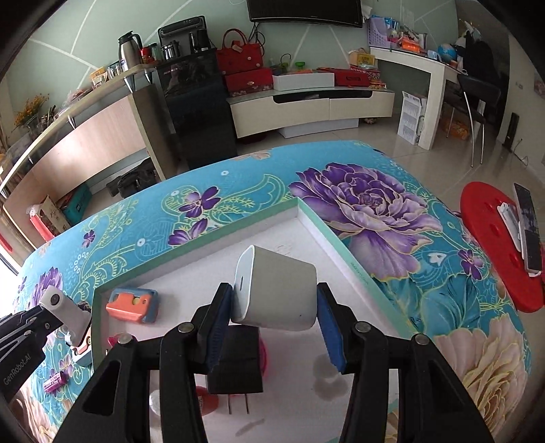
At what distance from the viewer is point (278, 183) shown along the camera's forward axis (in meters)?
0.303

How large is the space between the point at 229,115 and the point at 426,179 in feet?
4.030

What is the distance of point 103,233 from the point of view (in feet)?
0.943

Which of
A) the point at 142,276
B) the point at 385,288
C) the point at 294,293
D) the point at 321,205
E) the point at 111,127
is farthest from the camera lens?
the point at 111,127

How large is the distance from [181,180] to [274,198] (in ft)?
0.599

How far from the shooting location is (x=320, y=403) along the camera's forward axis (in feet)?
0.411

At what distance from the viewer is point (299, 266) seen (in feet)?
0.378

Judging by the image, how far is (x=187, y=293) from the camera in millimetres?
208

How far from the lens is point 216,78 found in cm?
84.2

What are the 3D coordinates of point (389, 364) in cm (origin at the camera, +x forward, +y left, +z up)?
(6.1, -4.7, -5.2)

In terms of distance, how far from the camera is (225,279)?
215 mm

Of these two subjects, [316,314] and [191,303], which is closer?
[316,314]

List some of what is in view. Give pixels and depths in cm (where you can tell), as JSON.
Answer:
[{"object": "purple battery", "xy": [55, 382]}, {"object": "white charger cube", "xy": [276, 290], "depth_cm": 10.1}, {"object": "red stool", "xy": [491, 239]}, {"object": "black plug adapter", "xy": [238, 361], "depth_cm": 11.9}]

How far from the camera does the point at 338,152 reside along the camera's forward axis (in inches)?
13.80

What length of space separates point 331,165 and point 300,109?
3.520 feet

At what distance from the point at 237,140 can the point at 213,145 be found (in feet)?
0.737

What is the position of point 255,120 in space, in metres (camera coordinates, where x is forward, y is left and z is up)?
(1.124, 0.094, 0.689)

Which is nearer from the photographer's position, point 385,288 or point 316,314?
point 316,314
